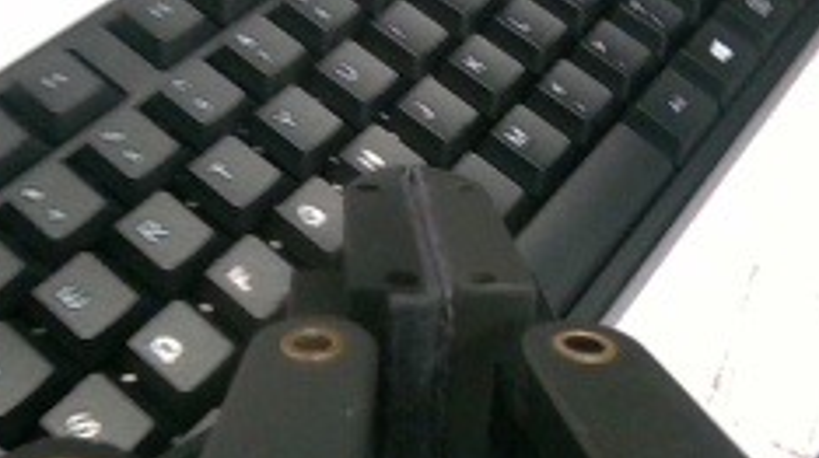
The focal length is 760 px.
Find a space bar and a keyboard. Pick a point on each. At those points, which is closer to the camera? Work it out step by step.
Space bar: pixel (579, 229), depth ≈ 15.7 cm
Keyboard: pixel (12, 291), depth ≈ 13.5 cm
Compare the depths: 13.5 < 15.7
Answer: keyboard
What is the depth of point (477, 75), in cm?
16.9
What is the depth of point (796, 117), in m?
0.205
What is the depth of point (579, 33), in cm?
18.4
